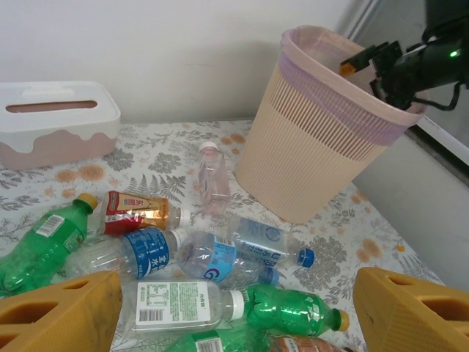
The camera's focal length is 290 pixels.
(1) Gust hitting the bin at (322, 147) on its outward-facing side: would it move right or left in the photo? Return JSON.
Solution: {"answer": "left"}
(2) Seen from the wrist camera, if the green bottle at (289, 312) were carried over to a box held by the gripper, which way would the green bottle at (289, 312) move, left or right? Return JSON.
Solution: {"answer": "left"}
